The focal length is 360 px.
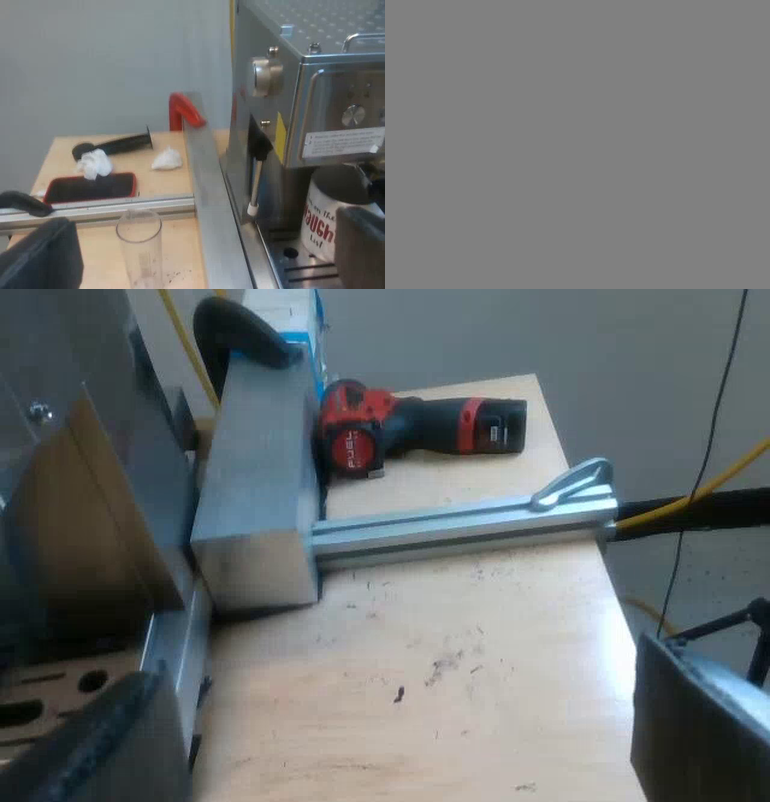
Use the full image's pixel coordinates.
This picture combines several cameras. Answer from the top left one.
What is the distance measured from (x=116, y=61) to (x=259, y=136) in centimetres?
59.1

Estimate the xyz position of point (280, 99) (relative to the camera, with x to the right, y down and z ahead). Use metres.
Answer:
(0.071, -0.046, 0.308)

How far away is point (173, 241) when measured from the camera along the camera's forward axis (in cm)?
53.6

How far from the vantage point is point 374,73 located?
0.269m

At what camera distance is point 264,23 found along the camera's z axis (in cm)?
34.6

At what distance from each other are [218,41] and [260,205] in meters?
0.553

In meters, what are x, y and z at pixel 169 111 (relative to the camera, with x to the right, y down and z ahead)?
(-0.059, -0.091, 0.777)

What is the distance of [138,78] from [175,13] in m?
0.181

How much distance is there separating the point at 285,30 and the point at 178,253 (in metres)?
0.341

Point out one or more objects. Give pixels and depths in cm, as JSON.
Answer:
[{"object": "espresso machine", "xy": [313, 90], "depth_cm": 27.2}, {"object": "white mug", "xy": [325, 220], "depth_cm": 40.9}]

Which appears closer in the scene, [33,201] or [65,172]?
[33,201]

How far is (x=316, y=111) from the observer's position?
11.15 inches

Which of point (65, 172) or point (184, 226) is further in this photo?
point (65, 172)

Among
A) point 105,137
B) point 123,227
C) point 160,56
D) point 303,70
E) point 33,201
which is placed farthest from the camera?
point 160,56

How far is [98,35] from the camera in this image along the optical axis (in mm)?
856

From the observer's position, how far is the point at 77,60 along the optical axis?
2.879ft

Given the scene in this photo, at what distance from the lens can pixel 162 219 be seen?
569 mm

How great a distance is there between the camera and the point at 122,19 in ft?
2.776
